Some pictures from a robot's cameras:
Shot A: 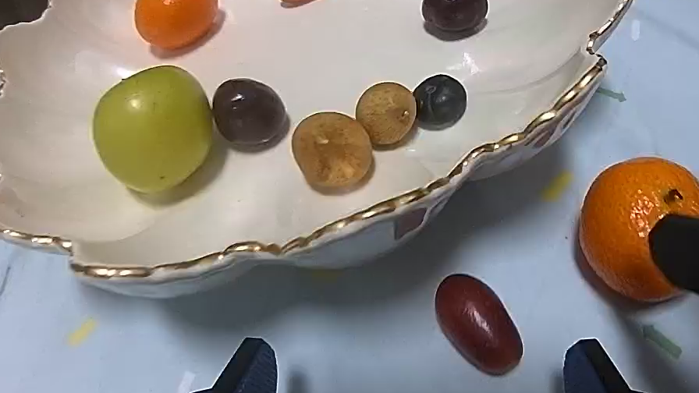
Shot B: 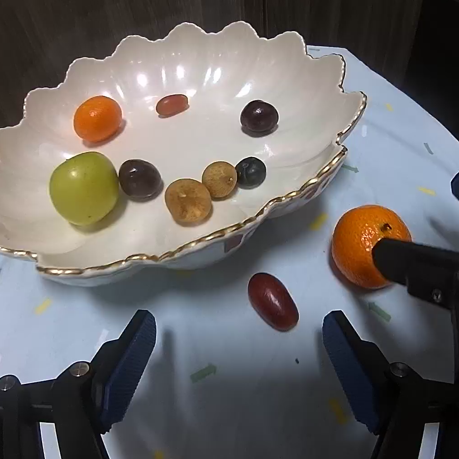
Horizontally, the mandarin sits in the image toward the right.
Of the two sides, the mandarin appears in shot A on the right.
